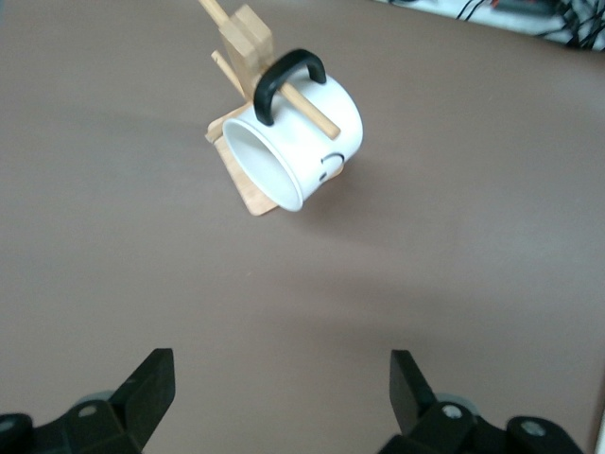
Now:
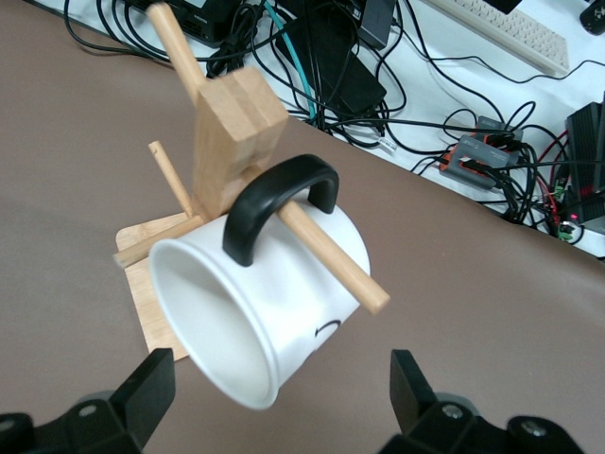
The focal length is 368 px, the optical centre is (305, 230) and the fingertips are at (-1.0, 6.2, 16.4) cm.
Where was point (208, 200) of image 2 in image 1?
[249, 90]
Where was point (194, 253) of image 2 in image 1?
[242, 124]
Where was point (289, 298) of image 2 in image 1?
[300, 142]
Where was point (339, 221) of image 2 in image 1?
[330, 88]
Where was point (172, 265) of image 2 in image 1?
[237, 136]
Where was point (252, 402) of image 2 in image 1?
[293, 207]
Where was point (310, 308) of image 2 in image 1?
[314, 146]
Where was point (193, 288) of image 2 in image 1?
[252, 149]
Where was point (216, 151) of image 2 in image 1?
[239, 62]
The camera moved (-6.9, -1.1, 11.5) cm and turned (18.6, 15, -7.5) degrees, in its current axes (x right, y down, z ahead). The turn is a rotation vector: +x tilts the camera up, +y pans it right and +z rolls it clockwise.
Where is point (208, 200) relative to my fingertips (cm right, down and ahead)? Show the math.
In image 1: (249, 90)
Lens distortion: small
Without the rotation = (249, 90) rotated by (-18.6, -15, 7.5) degrees = (163, 199)
Parallax in x = 163 - 208 = -45 px
Pixels from centre = 163 - 305 = -142 px
Depth = (focal length * move right - pixels from centre * move ahead) / parallax = (368 * (-6.9) - (-142) * 11.5) / (-45) = (-2539.2 - (-1633)) / (-45) = -906.2 / (-45) = 20.1 cm
Right of the camera = (x - centre x) * depth / focal length = (208 - 305) * 20.1 / 368 = -5.3 cm
Down from the camera = (y - centre y) * depth / focal length = (200 - 230) * 20.1 / 368 = -1.6 cm
From the fingertips = (right, down, depth) - fingertips = (-5.3, -1.6, 20.1) - (-1.0, 6.2, 16.4) = (-4.3, -7.8, 3.7) cm
Is that point where the fingertips would close? no
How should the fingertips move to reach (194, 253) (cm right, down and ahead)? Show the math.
In image 1: (242, 124)
Lens distortion: small
Without the rotation = (242, 124) rotated by (-18.6, -15, 7.5) degrees = (148, 229)
Parallax in x = 148 - 194 = -46 px
Pixels from centre = 148 - 305 = -157 px
Depth = (focal length * move right - pixels from centre * move ahead) / parallax = (368 * (-6.9) - (-157) * 11.5) / (-46) = (-2539.2 - (-1805.5)) / (-46) = -733.7 / (-46) = 16.0 cm
Right of the camera = (x - centre x) * depth / focal length = (194 - 305) * 16.0 / 368 = -4.8 cm
Down from the camera = (y - centre y) * depth / focal length = (253 - 230) * 16.0 / 368 = 1.0 cm
From the fingertips = (right, down, depth) - fingertips = (-4.8, 1.0, 16.0) - (-1.0, 6.2, 16.4) = (-3.8, -5.2, -0.4) cm
Is that point where the fingertips would close? no
